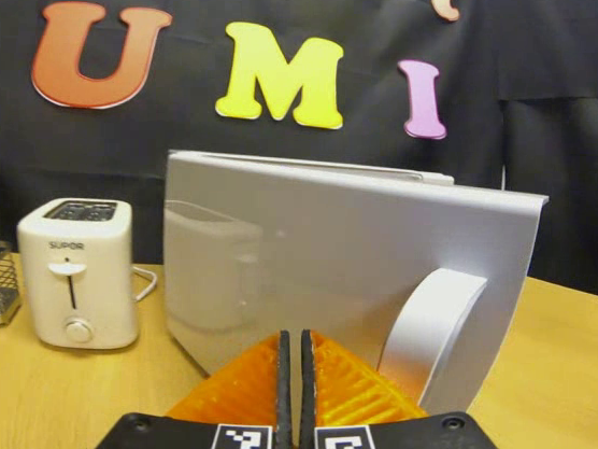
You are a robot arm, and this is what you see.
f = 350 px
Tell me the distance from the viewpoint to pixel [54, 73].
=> 539 mm
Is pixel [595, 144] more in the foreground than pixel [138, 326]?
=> No
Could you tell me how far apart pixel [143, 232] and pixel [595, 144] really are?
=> 1383 mm
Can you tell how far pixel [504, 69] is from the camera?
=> 1082 mm
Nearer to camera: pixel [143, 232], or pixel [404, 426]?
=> Pixel [404, 426]
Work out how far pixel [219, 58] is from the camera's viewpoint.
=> 722 mm
